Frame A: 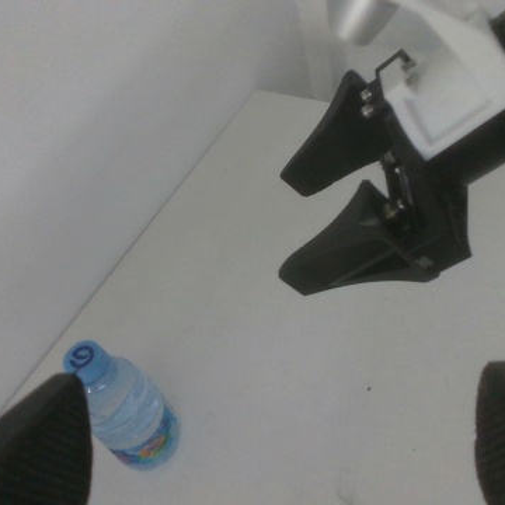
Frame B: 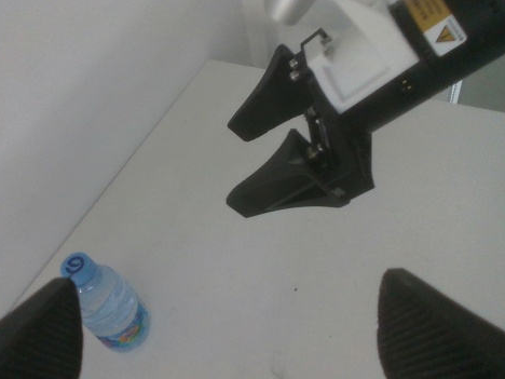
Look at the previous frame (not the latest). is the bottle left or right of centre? Left.
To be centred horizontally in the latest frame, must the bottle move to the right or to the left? Right.
